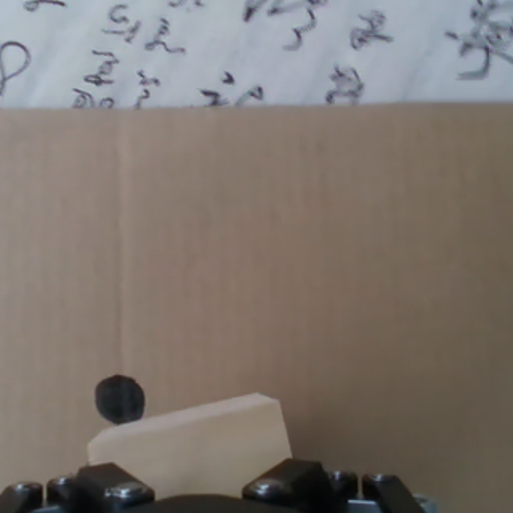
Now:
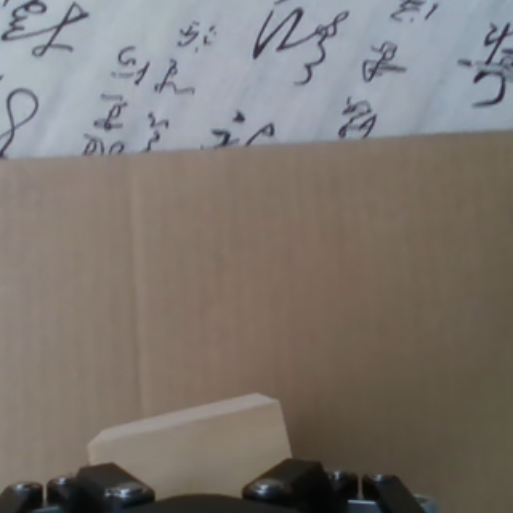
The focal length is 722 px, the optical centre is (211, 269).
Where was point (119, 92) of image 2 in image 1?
[110, 48]
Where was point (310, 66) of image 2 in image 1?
[299, 32]
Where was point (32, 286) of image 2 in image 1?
[16, 234]
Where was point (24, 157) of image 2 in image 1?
[15, 108]
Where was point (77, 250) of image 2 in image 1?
[62, 202]
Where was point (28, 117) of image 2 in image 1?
[19, 70]
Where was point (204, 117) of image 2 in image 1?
[194, 77]
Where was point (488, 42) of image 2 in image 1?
[473, 15]
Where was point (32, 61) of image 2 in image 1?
[25, 15]
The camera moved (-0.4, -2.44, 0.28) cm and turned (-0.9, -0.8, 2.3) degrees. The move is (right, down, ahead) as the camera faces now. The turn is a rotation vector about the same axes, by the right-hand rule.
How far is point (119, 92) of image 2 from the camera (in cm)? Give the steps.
Match in image 1: (110, 48)
Lens distortion: small
Corrected for the turn = (110, 48) rotated by (0.9, 0.8, -2.3) degrees = (111, 40)
Disparity in y = 40 - 92 = -52 px
Pixels from centre = 40 - 269 = -229 px
Depth = (focal length * move down - pixels from centre * move ahead) / disparity = (722 * (-2.44) - (-229) * 0.28) / (-52) = (-1761.68 - (-64.12)) / (-52) = -1697.56 / (-52) = 32.6 cm
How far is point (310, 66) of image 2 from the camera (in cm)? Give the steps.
Match in image 1: (299, 32)
Lens distortion: small
Corrected for the turn = (299, 32) rotated by (0.9, 0.8, -2.3) degrees = (300, 15)
Disparity in y = 15 - 66 = -51 px
Pixels from centre = 15 - 269 = -254 px
Depth = (focal length * move down - pixels from centre * move ahead) / disparity = (722 * (-2.44) - (-254) * 0.28) / (-51) = (-1761.68 - (-71.12)) / (-51) = -1690.56 / (-51) = 33.1 cm
